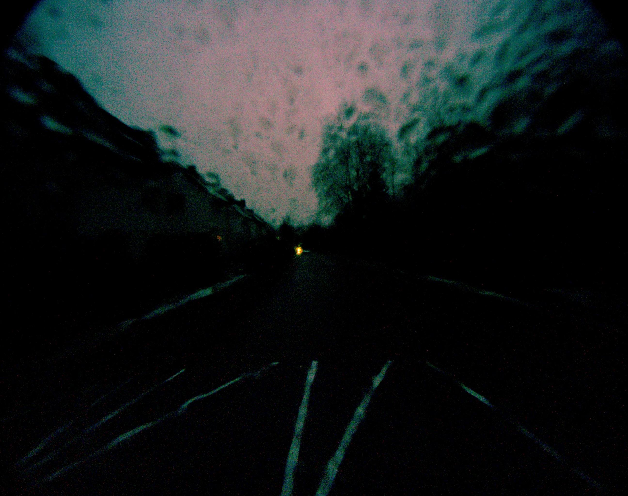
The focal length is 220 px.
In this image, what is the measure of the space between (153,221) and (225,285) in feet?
28.6

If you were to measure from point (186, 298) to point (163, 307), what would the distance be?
1.34 m

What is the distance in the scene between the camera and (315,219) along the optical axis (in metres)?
36.9

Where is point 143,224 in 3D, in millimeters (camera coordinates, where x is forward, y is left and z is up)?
(8871, 6924, 1035)

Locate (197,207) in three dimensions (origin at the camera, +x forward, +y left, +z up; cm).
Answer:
(1500, 801, 290)

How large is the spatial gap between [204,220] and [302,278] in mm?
8162

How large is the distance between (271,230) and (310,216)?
6.71m

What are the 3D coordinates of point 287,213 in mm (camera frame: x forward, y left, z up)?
(51330, 6477, 8696)

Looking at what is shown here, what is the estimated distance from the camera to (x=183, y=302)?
6.30m

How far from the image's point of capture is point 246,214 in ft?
77.4

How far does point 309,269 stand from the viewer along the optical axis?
673 inches

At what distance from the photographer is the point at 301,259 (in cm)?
3351

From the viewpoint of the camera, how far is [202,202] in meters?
15.0

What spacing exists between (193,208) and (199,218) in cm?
79

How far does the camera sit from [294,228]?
51548 mm

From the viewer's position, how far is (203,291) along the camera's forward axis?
792 centimetres

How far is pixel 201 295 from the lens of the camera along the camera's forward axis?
7317 millimetres
